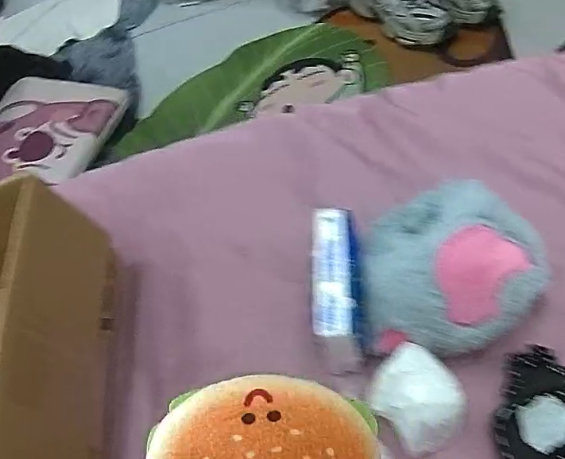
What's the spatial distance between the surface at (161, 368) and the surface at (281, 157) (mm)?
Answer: 157 mm
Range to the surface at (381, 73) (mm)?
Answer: 1043 mm
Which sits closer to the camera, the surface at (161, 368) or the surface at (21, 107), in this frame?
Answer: the surface at (161, 368)
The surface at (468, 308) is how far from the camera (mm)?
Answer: 259 mm
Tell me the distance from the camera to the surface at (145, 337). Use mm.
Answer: 346 mm
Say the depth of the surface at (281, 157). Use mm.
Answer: 392 mm
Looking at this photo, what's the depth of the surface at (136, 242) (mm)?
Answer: 386 mm
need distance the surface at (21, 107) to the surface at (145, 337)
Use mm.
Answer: 907 mm
